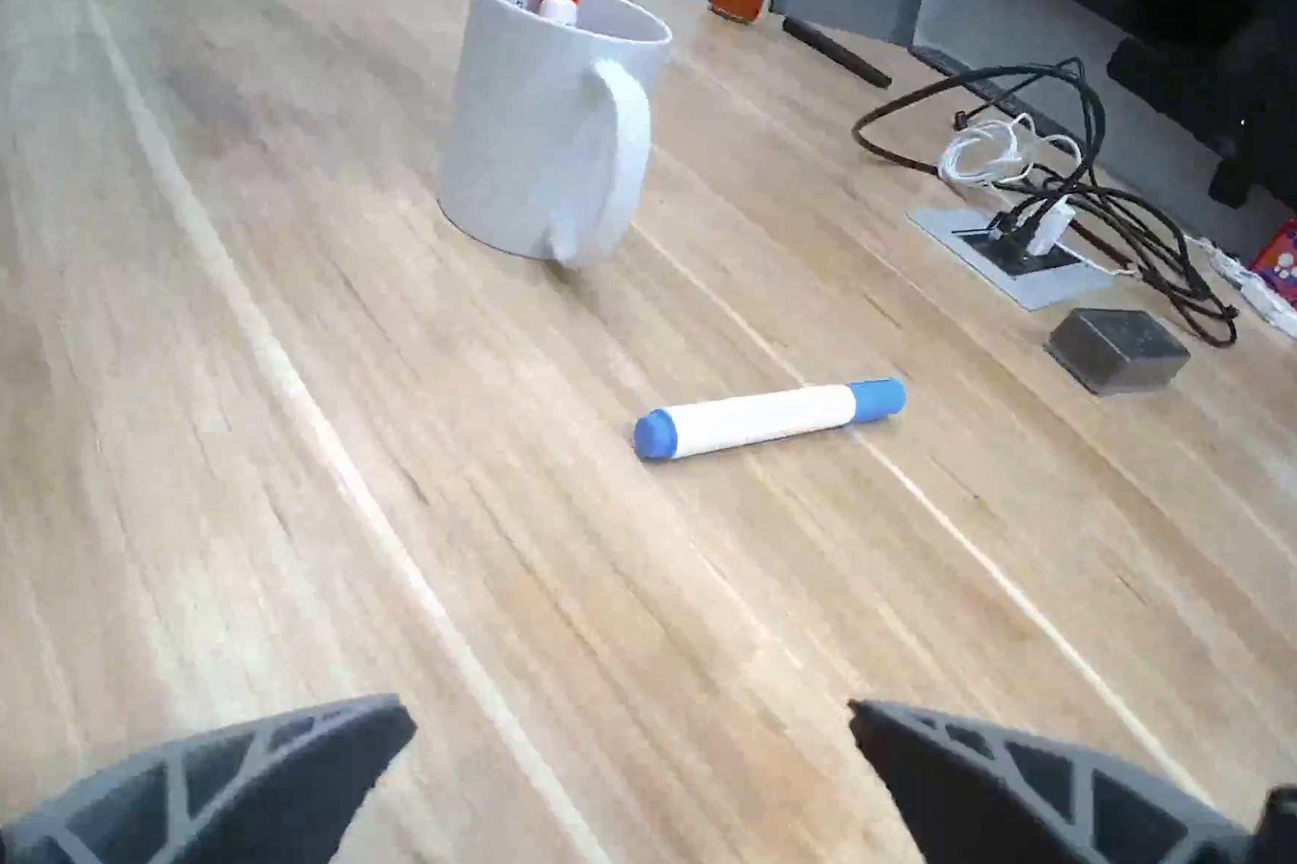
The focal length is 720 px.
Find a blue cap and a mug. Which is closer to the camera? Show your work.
Blue cap: at (877, 396), depth ≈ 30.2 cm
Mug: at (548, 146), depth ≈ 27.3 cm
Compare the depths: 27.3 < 30.2
Closer to the camera: mug
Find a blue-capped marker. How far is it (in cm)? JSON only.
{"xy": [672, 432], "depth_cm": 24.3}
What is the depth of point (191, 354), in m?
0.218
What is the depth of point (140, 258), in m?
0.239
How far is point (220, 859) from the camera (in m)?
0.067
